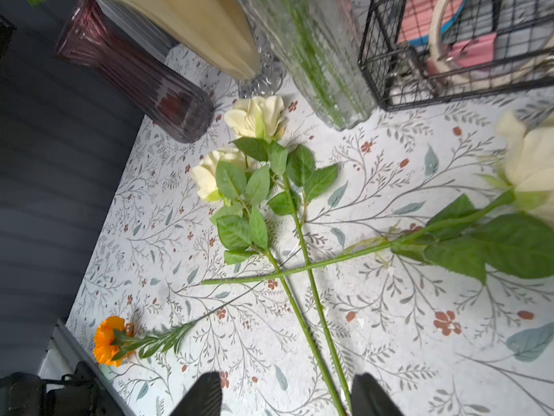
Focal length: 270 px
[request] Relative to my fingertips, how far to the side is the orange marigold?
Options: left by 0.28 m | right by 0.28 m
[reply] left by 0.28 m
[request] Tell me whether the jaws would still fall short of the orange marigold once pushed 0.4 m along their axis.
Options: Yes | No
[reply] No
